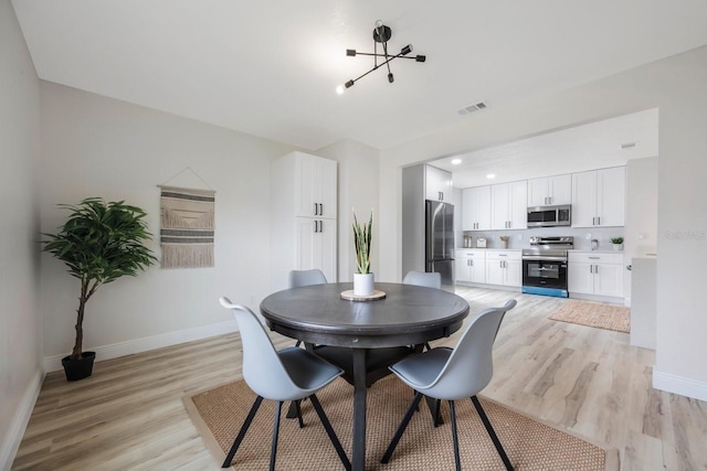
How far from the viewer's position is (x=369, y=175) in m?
4.17

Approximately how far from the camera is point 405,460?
147cm

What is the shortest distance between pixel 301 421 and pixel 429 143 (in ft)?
10.8

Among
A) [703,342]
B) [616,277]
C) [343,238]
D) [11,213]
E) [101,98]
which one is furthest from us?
[616,277]

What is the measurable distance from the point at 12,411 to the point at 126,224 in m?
1.40

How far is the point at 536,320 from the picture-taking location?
4.10m

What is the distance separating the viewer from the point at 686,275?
2.09 m

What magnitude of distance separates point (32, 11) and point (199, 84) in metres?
1.00

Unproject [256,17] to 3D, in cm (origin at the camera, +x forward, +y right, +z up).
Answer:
(179, -61, 137)

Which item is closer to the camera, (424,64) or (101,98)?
(424,64)

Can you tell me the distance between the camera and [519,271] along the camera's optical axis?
6.27 metres

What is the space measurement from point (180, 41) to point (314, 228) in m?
2.21

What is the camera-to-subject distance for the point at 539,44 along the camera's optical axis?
2020 mm

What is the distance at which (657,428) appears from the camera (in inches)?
68.4

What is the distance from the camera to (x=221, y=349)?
300 cm

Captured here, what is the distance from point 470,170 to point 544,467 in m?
4.95

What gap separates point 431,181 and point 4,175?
4598mm

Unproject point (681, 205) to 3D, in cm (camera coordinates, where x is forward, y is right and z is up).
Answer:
(212, 243, 22)

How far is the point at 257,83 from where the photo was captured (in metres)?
2.53

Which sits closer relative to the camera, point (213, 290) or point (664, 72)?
point (664, 72)

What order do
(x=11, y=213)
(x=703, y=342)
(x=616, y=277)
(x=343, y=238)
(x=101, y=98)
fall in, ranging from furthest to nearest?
(x=616, y=277)
(x=343, y=238)
(x=101, y=98)
(x=703, y=342)
(x=11, y=213)

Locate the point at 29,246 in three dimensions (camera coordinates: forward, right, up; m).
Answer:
(2.09, -2.38, -0.08)
